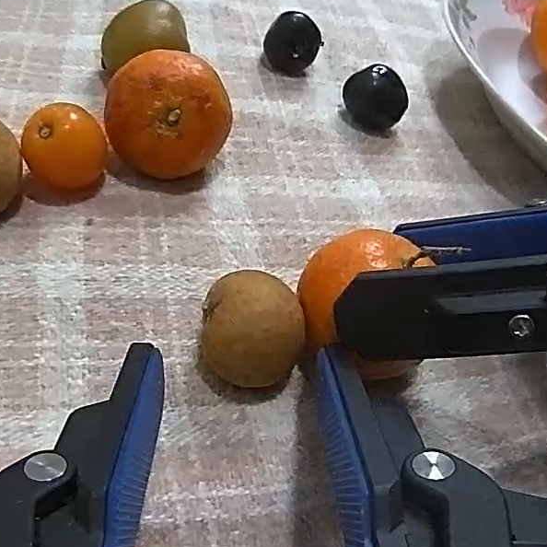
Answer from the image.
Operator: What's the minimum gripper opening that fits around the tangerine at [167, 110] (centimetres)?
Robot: Maybe 3.9 centimetres.
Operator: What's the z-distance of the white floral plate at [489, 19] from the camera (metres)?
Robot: 0.268 metres or so.
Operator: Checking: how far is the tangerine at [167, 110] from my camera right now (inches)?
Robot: Close to 6.2 inches.
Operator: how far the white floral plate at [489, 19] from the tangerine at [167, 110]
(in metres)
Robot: 0.203 metres
